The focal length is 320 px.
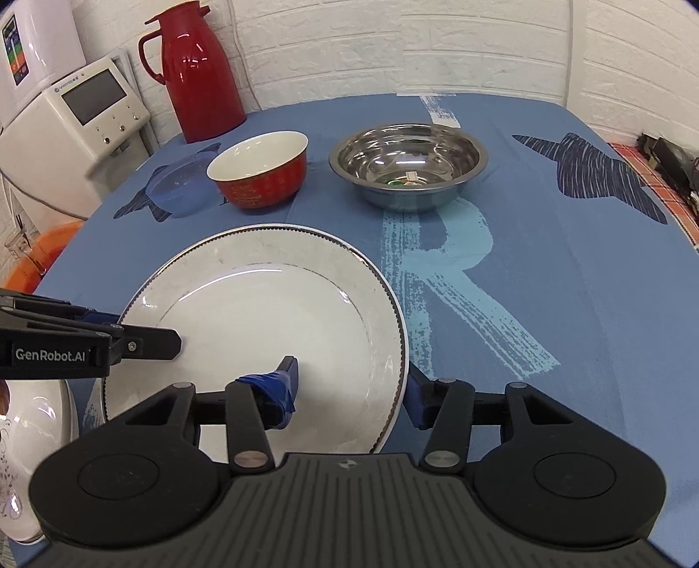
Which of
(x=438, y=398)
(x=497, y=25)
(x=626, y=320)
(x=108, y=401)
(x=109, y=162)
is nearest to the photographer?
(x=438, y=398)

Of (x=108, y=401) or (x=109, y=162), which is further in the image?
(x=109, y=162)

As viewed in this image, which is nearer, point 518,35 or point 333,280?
point 333,280

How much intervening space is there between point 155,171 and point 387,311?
1.857ft

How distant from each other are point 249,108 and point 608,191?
696 mm

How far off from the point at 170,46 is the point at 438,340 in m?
0.671

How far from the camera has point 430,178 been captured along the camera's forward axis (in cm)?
31.0

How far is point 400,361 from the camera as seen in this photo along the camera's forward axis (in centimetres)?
12.7

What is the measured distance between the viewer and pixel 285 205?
1.090ft

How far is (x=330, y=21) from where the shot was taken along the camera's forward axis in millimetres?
475

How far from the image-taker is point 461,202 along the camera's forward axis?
0.296 m

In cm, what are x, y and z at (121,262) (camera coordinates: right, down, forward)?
(-27.2, -2.7, 31.9)

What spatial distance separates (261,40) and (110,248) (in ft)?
1.630

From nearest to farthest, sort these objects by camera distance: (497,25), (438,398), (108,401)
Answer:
1. (438,398)
2. (108,401)
3. (497,25)

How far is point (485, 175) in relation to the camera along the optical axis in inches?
12.79

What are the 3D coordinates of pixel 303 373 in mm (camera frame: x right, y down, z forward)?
(-23, 44, 155)

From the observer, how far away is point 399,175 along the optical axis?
0.322 metres

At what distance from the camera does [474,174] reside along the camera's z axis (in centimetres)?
24.5

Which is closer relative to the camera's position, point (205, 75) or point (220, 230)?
point (220, 230)

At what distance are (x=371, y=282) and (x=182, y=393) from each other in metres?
0.101

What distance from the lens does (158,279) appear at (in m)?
0.174

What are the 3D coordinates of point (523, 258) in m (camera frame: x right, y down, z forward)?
(0.141, -0.022, 0.238)

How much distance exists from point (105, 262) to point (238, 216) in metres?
0.195
